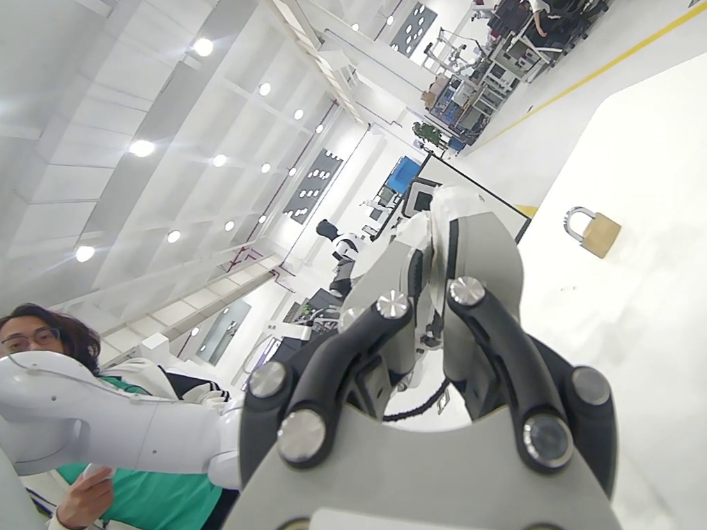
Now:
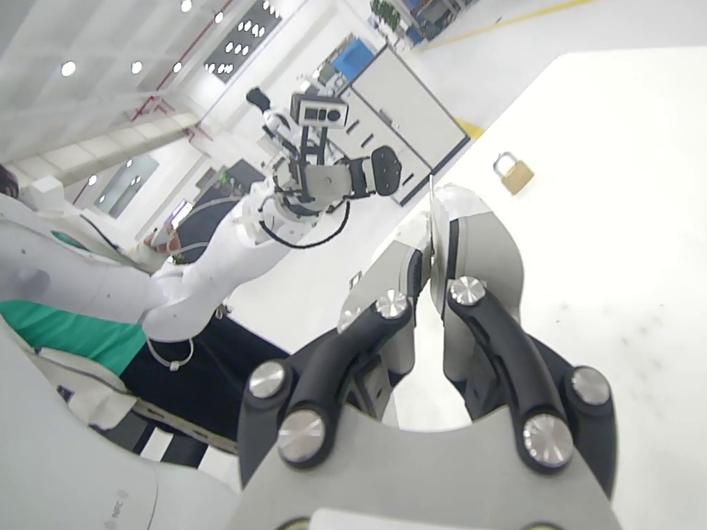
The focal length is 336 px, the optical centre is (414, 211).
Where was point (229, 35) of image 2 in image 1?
[302, 183]
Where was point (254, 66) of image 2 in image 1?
[324, 204]
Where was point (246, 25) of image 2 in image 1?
[315, 172]
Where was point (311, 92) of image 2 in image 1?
moved
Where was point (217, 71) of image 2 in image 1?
[295, 215]
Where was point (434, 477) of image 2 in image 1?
on the gripper
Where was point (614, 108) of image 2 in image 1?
[688, 122]
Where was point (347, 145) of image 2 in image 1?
hidden
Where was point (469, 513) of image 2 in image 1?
on the gripper
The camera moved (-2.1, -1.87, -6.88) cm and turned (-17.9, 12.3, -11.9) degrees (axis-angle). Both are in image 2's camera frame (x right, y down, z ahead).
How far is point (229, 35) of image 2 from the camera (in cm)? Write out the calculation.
In image 1: (302, 183)
Lens distortion: too large to triangulate
Estimated depth ≈ 596.3 cm
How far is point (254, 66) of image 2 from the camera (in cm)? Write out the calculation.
In image 1: (324, 204)
Lens distortion: small
Corrected for the turn = (324, 204) rotated by (17.9, -12.3, 11.9) degrees = (247, 59)
Parallax in x = 247 - 254 = -7 px, too small to triangulate
Estimated depth ≈ 622.6 cm
